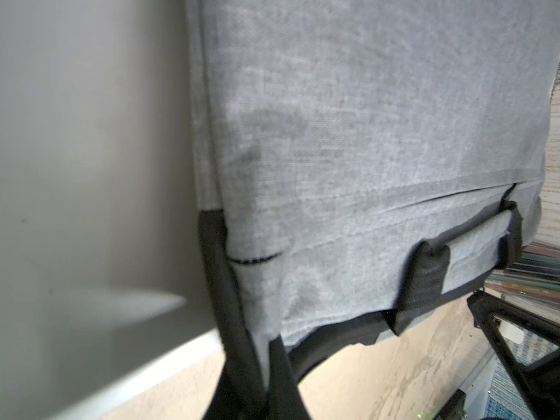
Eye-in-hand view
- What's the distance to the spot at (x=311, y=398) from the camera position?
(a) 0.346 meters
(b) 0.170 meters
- (b)
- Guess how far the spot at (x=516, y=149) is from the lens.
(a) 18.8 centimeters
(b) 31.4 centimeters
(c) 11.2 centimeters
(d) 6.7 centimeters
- (a)
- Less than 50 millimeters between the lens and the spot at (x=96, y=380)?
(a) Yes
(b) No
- (b)
